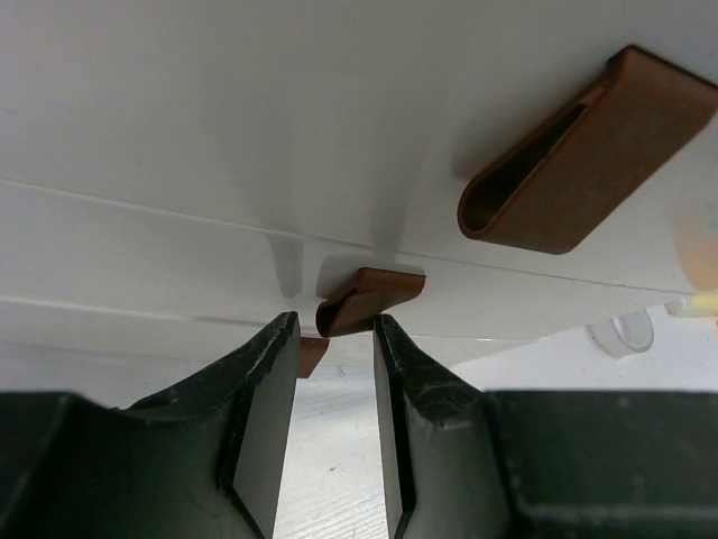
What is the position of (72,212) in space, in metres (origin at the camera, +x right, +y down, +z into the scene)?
(-0.056, -0.012, 0.089)

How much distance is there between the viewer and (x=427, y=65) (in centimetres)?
5.7

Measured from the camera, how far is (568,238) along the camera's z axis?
78 millimetres

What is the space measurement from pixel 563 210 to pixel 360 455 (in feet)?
0.671

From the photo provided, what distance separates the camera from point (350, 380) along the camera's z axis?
25.5 centimetres

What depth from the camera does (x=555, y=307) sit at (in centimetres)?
15.6

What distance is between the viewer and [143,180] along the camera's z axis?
79mm

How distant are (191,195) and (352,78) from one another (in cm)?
4.1

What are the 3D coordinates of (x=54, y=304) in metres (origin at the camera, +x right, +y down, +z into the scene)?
(-0.095, 0.010, 0.140)

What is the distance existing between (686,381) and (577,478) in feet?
1.487

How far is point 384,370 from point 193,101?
0.065m

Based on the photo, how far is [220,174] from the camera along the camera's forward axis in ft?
0.255

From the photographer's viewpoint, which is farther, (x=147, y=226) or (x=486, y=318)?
(x=486, y=318)

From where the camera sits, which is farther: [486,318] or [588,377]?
[588,377]

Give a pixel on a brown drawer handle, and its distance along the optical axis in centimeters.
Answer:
(376, 294), 12.4 centimeters

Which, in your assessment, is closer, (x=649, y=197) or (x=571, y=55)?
(x=571, y=55)

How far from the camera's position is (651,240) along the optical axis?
0.108 m

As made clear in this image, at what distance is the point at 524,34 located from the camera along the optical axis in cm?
5.3
